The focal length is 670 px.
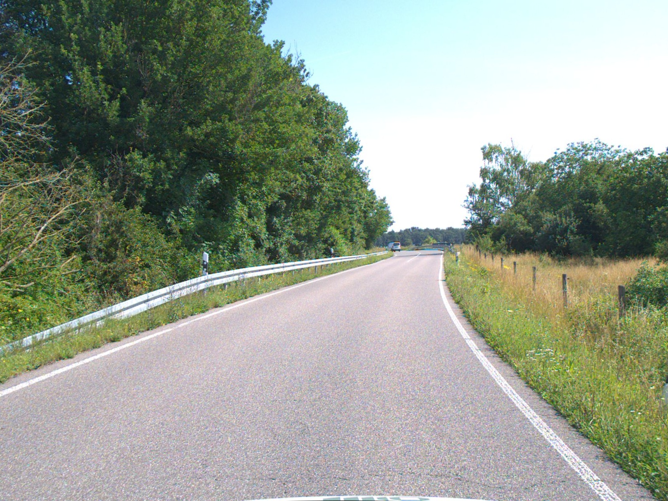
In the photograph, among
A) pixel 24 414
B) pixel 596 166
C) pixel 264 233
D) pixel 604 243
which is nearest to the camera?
pixel 24 414

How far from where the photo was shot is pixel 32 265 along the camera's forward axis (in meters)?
15.4

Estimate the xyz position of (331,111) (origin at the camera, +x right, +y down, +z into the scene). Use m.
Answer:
(-0.18, -8.79, 44.68)

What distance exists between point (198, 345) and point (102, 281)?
8647 mm

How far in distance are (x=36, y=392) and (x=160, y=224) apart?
47.2 ft

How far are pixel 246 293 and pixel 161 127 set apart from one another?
581 centimetres

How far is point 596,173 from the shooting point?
69.6 m

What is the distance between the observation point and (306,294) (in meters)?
20.5

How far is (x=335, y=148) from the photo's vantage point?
148 feet

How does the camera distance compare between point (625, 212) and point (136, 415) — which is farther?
point (625, 212)

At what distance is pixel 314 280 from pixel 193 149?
9029 mm

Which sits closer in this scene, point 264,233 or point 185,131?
point 185,131

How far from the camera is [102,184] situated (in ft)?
67.4

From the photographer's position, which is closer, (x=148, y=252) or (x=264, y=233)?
(x=148, y=252)

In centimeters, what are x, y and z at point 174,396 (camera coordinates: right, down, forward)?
(-160, 139, 678)

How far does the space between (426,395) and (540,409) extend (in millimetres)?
1144

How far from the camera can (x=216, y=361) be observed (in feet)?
29.1

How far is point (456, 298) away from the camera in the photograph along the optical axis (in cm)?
1892

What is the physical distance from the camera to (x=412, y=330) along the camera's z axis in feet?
39.8

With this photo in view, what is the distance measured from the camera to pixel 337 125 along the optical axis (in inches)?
1747

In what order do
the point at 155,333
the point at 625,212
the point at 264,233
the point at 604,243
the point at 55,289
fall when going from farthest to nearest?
1. the point at 604,243
2. the point at 625,212
3. the point at 264,233
4. the point at 55,289
5. the point at 155,333

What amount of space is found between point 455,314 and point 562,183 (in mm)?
68119

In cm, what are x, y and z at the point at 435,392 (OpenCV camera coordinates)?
(107, 143, 710)
